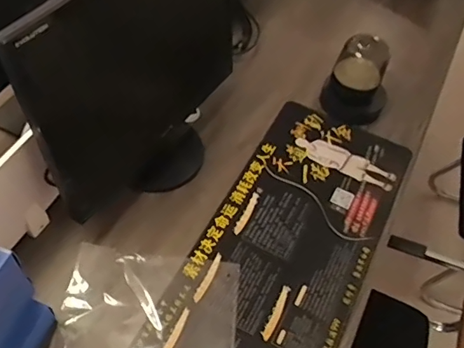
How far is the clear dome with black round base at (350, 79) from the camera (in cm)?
100.7
